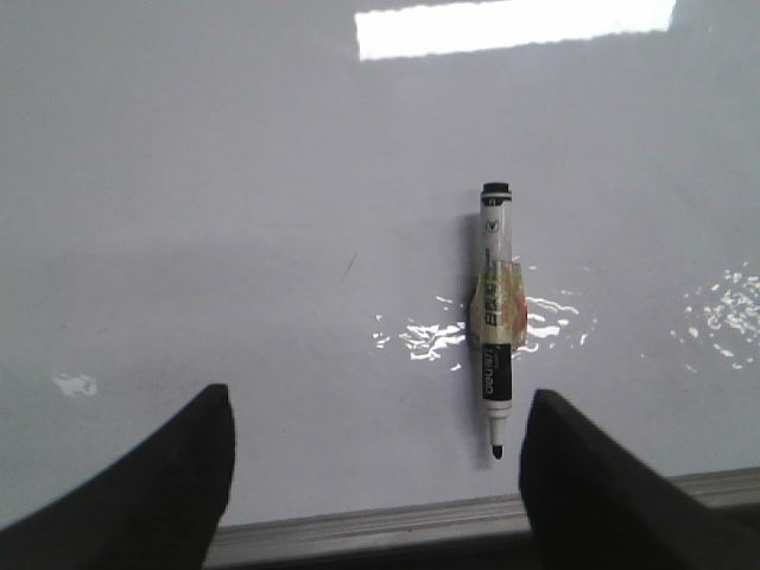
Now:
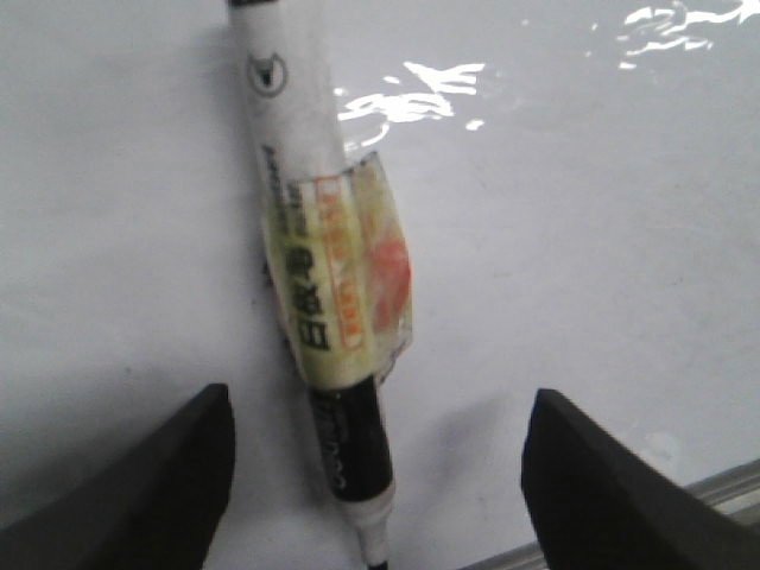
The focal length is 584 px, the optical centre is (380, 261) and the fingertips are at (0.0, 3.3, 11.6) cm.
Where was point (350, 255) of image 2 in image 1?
[509, 291]
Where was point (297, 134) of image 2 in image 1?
[498, 245]
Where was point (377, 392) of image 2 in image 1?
[511, 353]
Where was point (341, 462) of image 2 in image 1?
[492, 379]
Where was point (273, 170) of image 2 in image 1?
[487, 256]
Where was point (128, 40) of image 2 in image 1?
[434, 214]
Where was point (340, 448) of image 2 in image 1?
[493, 372]
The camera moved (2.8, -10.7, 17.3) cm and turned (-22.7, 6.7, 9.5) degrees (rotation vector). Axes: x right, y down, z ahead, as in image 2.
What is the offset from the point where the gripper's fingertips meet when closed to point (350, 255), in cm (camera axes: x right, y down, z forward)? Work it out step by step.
Same point in image 1: (509, 291)
Lens distortion: small
Corrected for the turn = (509, 291) rotated by (22.7, -6.7, -9.5) degrees = (428, 36)
Shift in y = 36 − 255 = -219 px
Pixels from centre = 36 − 261 = -225 px
Depth = (focal length × move down − pixels from centre × move ahead) / shift = (584 × (-10.7) − (-225) × 17.3) / (-219) = (-6248.8 − (-3892.5)) / (-219) = -2356.3 / (-219) = 10.8 cm
Right of the camera = (x − centre x) × depth / focal length = (350 − 380) × 10.8 / 584 = -0.6 cm
Down from the camera = (y − centre y) × depth / focal length = (255 − 261) × 10.8 / 584 = -0.1 cm
From the fingertips = (right, down, depth) − fingertips = (-0.6, -0.1, 10.8) − (0.0, 3.3, 11.6) = (-0.6, -3.4, -0.8) cm
Between the fingers? no
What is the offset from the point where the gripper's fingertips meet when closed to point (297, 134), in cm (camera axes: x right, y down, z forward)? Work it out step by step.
Same point in image 1: (498, 245)
Lens distortion: small
Corrected for the turn = (498, 245) rotated by (22.7, -6.7, -9.5) degrees = (411, -15)
Shift in y = -15 − 134 = -149 px
Pixels from centre = -15 − 261 = -276 px
Depth = (focal length × move down − pixels from centre × move ahead) / shift = (584 × (-10.7) − (-276) × 17.3) / (-149) = (-6248.8 − (-4774.8)) / (-149) = -1474 / (-149) = 9.9 cm
Right of the camera = (x − centre x) × depth / focal length = (297 − 380) × 9.9 / 584 = -1.4 cm
Down from the camera = (y − centre y) × depth / focal length = (134 − 261) × 9.9 / 584 = -2.2 cm
From the fingertips = (right, down, depth) − fingertips = (-1.4, -2.2, 9.9) − (0.0, 3.3, 11.6) = (-1.4, -5.5, -1.7) cm
Between the fingers? no
